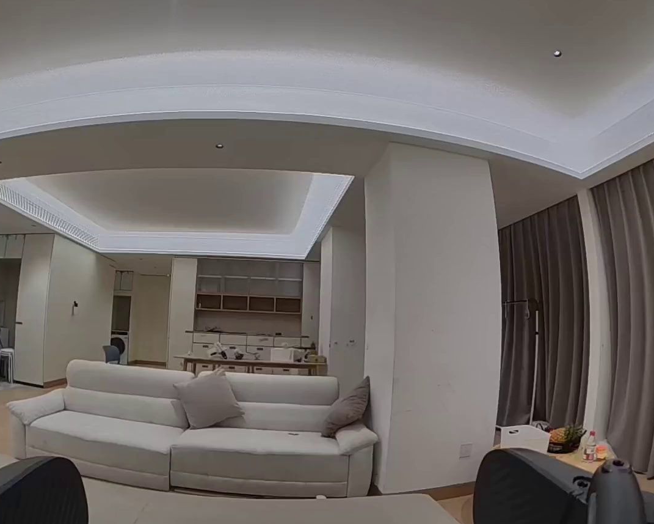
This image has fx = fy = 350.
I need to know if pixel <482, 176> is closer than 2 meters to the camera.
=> no
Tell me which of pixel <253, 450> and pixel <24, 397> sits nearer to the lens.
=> pixel <253, 450>
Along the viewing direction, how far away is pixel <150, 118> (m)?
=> 1.88 meters
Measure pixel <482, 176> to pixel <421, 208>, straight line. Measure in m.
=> 0.61 meters
